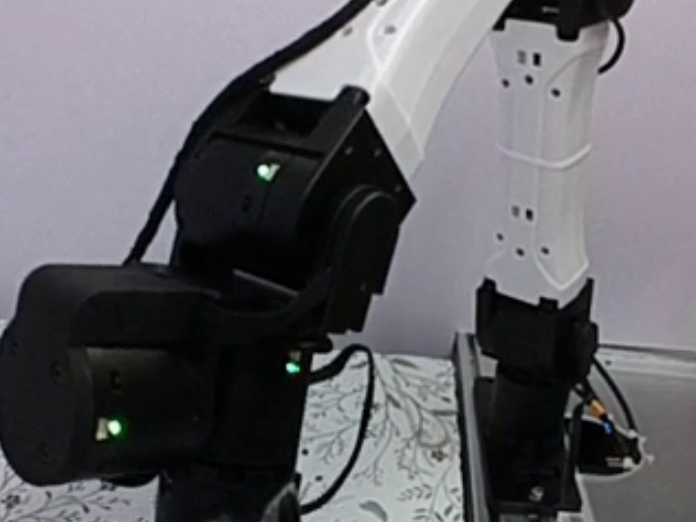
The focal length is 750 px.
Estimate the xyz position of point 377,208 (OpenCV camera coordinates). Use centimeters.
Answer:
(1.0, -1.9, 26.6)

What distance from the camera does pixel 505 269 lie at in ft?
1.66

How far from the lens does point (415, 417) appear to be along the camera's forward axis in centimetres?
62.7

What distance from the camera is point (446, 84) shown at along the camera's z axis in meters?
0.31

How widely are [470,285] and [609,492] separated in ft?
0.98

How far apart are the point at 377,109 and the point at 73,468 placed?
16.5 centimetres

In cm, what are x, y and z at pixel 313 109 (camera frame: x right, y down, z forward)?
(-1.3, -5.7, 28.1)

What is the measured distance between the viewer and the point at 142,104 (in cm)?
74.6

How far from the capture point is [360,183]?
27.2 cm

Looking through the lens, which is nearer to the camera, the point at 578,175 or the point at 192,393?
the point at 192,393

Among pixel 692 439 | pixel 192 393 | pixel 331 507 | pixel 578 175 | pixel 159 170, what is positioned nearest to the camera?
pixel 192 393

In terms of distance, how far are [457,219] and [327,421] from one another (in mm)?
262

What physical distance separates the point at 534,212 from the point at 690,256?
364 mm

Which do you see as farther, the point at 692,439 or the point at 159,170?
the point at 159,170

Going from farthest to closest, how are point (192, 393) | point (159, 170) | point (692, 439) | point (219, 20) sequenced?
point (159, 170) → point (219, 20) → point (692, 439) → point (192, 393)

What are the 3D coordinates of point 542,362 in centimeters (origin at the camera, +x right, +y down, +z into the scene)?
(13.7, 7.0, 51.1)

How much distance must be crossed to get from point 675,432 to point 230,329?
509 mm

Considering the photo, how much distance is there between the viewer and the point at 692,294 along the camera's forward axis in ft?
2.47

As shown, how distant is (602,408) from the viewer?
2.037 ft

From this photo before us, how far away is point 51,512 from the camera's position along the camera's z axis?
471mm

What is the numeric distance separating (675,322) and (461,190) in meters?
0.28

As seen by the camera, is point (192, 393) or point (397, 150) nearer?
point (192, 393)

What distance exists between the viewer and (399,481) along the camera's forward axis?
0.54 metres
